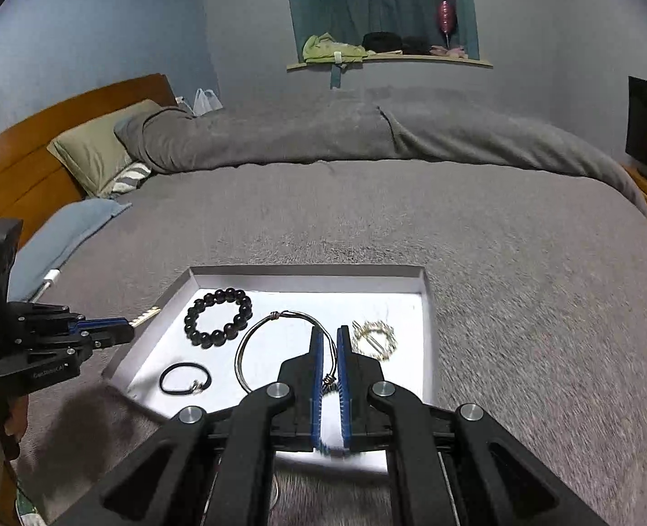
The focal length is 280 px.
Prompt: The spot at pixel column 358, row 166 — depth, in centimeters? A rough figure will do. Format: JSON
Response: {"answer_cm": 63}

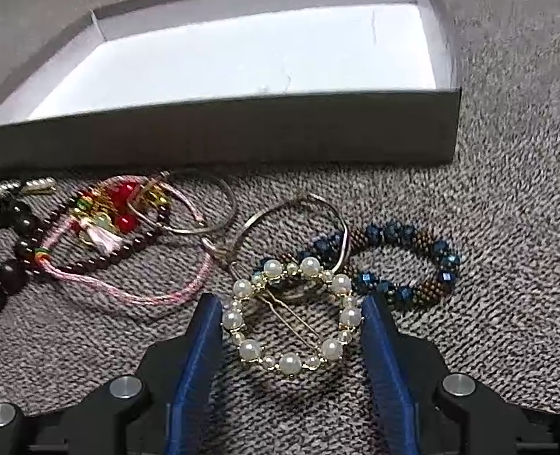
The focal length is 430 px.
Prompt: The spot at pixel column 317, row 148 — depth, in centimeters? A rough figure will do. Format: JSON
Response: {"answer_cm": 18}

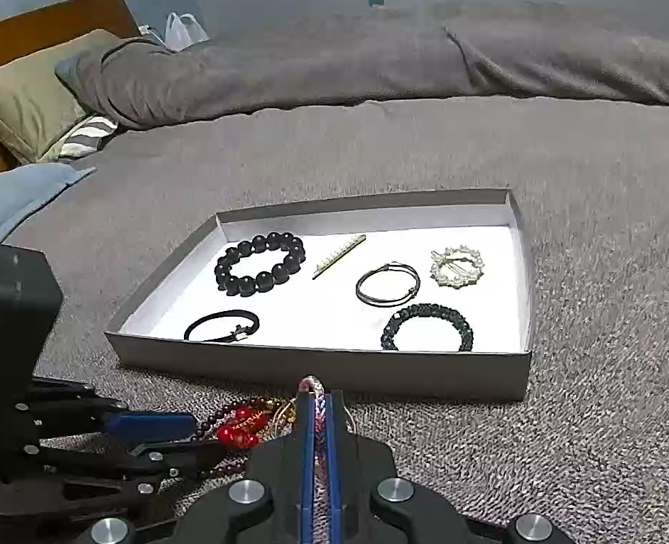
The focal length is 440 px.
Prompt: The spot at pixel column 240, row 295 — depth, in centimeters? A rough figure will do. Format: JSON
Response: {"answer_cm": 36}

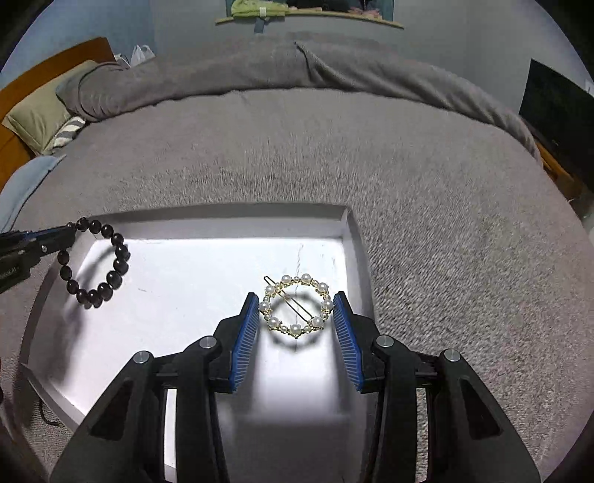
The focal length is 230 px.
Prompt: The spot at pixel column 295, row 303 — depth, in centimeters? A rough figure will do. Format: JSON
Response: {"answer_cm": 14}

